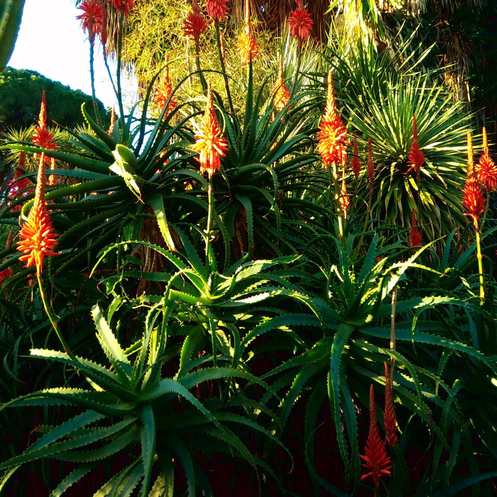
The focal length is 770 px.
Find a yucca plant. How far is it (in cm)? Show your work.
Pixel: (397, 149)
Edges: (399, 82), (432, 238)
Apparent span = sqrt((432 - 399)**2 + (238 - 82)**2) = 159 px
Real span ~ 92.7 cm
Depth = focal length * real span / apparent span = 770 * 92.7 / 159 = 448.9 cm
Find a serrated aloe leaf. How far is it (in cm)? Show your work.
Pixel: (111, 346)
Edges: (93, 308), (128, 381)
Apparent span = sqrt((128 - 93)**2 + (381 - 308)**2) = 81 px
Real span ~ 19.5 cm
Depth = focal length * real span / apparent span = 770 * 19.5 / 81 = 185.4 cm
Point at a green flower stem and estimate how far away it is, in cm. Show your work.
Pixel: (118, 70)
Edges: (120, 16), (124, 139)
Apparent span = sqrt((124 - 120)**2 + (139 - 16)**2) = 123 px
Real span ~ 35.5 cm
Depth = focal length * real span / apparent span = 770 * 35.5 / 123 = 222.2 cm
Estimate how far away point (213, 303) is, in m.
1.904
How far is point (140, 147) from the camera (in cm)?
228.3
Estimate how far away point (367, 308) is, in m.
1.943
